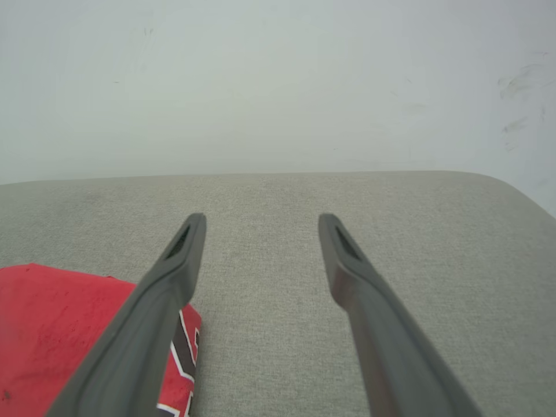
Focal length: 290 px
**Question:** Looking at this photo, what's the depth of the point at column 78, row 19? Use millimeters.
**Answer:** Its depth is about 541 mm.

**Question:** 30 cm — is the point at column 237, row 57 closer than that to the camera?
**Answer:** nope

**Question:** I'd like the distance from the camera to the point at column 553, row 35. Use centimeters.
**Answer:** It's 51.5 cm away.

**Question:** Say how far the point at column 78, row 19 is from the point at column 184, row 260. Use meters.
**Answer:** I get 0.721 m.

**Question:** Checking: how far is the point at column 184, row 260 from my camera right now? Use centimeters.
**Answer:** It's roughly 8.3 cm from the lens.

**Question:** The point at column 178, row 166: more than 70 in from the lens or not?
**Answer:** nope

